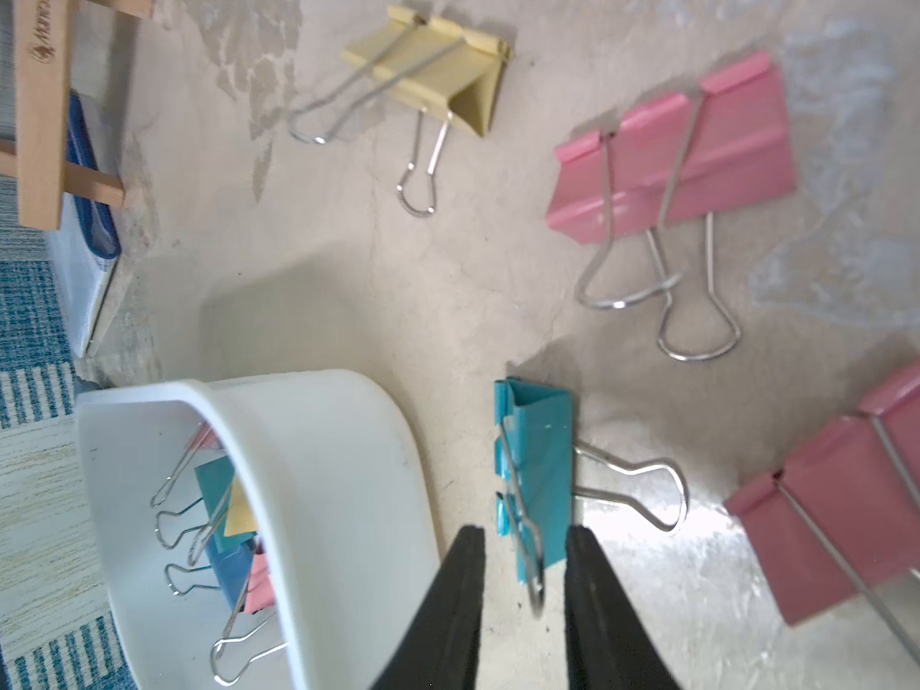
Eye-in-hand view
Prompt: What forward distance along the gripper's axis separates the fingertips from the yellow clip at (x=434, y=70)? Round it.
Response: 8 cm

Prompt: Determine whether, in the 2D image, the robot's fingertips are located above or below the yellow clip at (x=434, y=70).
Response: below

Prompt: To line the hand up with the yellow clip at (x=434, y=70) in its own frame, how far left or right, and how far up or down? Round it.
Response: left: 3 cm, up: 9 cm

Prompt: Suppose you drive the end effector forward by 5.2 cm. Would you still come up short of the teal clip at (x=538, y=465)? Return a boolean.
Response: false

